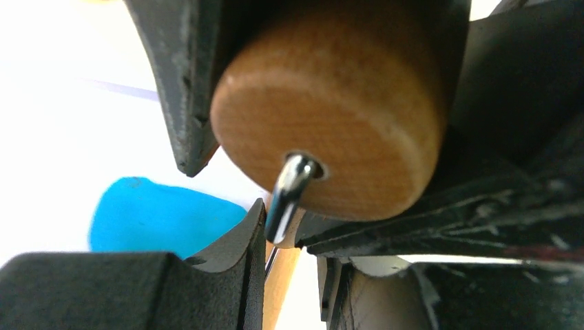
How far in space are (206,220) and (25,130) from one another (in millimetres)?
126

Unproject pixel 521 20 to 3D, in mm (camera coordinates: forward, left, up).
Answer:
(39, -30, 19)

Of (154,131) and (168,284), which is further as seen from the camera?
(154,131)

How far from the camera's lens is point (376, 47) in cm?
3.6

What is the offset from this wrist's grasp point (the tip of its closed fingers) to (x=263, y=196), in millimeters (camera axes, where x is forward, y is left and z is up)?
(61, 24, -3)

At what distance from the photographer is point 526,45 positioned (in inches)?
1.45

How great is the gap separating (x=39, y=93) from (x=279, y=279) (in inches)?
7.96

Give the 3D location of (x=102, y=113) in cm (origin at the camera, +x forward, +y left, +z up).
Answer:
(20.3, 13.3, 3.6)

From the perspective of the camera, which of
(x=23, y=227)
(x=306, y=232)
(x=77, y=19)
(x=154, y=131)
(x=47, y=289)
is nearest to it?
(x=47, y=289)

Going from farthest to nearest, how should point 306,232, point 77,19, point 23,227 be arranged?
point 77,19 → point 23,227 → point 306,232

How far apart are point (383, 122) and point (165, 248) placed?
0.18m

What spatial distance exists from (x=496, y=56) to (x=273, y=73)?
3.1cm

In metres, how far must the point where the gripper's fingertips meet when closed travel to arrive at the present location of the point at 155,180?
0.10

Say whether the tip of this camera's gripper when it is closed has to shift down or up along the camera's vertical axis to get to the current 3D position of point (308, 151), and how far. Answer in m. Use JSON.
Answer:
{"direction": "up", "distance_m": 0.021}

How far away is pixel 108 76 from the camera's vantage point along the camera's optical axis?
0.21 m

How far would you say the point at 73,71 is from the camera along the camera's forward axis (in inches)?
8.22

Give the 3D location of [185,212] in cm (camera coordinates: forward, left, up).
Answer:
(18.9, 7.1, -3.0)

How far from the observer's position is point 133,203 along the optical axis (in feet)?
0.60

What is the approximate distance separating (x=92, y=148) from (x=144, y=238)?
0.07 m

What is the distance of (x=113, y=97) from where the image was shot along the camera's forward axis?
20.9cm

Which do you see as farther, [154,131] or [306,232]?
[154,131]

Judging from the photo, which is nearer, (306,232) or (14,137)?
(306,232)

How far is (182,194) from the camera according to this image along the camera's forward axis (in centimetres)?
19.4

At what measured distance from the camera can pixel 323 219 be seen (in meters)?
0.07

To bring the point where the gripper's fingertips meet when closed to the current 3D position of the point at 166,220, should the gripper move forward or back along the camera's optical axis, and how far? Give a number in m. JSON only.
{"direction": "forward", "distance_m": 0.035}

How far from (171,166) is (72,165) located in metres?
0.06

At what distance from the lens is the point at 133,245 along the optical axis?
6.86 inches
